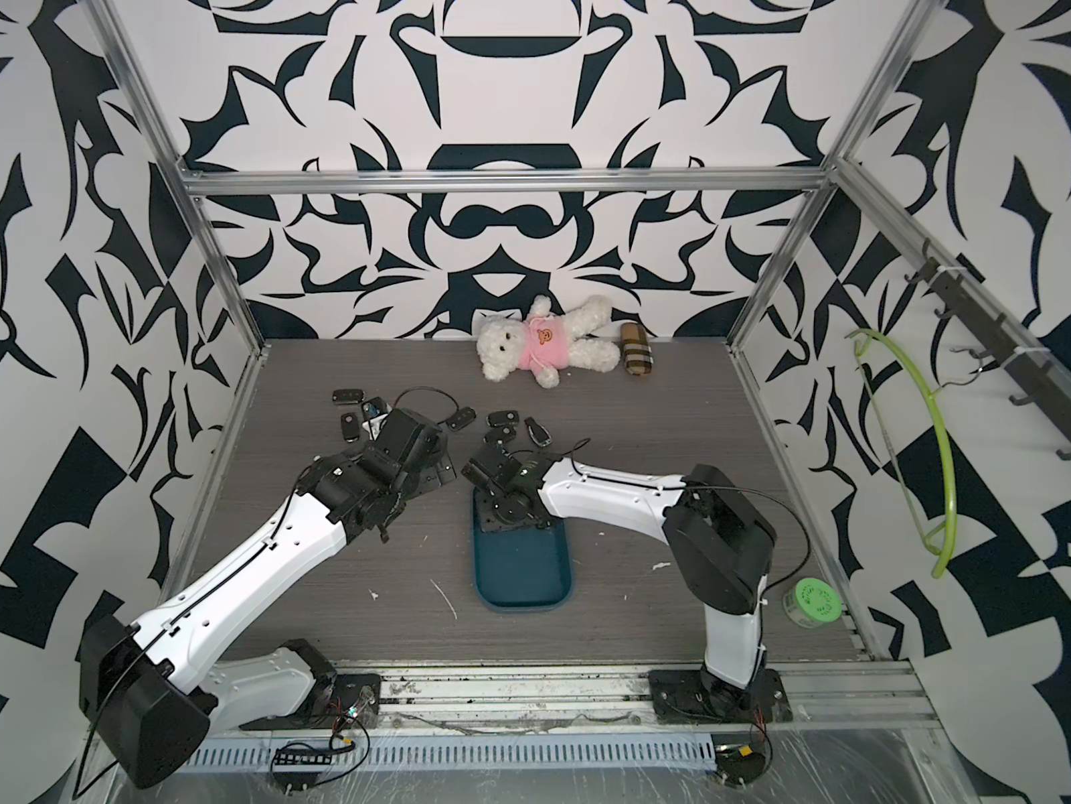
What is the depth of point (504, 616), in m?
0.84
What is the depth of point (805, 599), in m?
0.81
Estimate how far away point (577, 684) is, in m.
0.78
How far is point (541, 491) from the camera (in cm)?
63.6
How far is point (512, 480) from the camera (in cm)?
67.8
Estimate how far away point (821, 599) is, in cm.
80.9
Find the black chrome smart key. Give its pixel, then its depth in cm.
(537, 431), 105.1 cm
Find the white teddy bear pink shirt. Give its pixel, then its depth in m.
(546, 343), 1.114 m
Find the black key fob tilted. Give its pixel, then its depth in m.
(459, 419), 1.063 m
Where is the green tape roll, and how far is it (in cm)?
(810, 603), 80.5 cm
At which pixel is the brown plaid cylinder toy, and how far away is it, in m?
(638, 355), 1.150 m
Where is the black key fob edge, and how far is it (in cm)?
(495, 419), 105.9 cm
